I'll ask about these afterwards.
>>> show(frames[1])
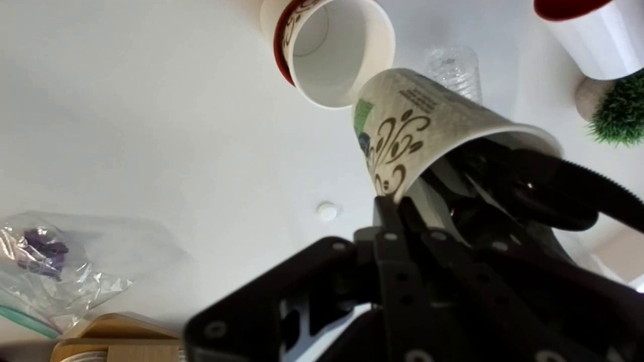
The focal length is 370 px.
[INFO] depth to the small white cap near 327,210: 556mm
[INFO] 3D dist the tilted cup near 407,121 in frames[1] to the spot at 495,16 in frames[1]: 386mm
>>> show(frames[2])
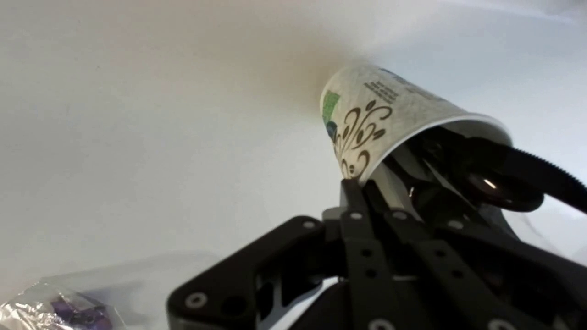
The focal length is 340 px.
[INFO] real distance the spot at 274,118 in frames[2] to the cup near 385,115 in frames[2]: 113mm
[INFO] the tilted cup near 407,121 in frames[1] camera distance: 178mm
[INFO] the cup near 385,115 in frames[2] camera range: 168mm
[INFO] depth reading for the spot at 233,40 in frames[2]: 225mm
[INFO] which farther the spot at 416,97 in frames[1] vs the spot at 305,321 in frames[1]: the spot at 416,97 in frames[1]
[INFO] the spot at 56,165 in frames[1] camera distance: 390mm
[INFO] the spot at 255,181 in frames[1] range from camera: 485mm
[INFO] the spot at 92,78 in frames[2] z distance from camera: 215mm
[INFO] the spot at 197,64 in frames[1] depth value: 382mm
